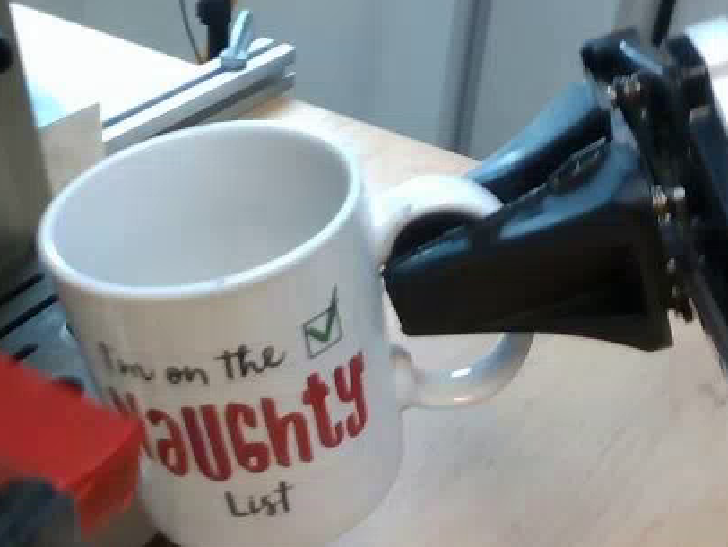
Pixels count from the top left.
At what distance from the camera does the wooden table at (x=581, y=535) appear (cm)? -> 44.2 cm
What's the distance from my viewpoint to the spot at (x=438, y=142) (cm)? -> 151.1 cm
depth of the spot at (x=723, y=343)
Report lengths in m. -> 0.231 m
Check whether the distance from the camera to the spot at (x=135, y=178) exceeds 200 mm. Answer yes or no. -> yes
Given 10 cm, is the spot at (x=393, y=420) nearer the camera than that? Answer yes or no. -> no
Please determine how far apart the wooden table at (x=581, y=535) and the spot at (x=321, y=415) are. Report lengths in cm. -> 21.0 cm
